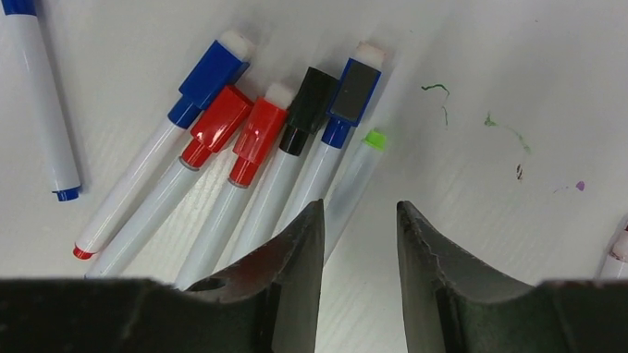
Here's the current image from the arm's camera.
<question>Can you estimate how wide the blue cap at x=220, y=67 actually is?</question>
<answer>1.3 centimeters.</answer>
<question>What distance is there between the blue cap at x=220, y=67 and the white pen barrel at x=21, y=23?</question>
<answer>7.6 centimeters.</answer>
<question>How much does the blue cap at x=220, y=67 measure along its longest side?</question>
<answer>3.4 centimeters.</answer>
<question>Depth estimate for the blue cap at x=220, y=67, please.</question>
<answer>14.5 centimeters.</answer>
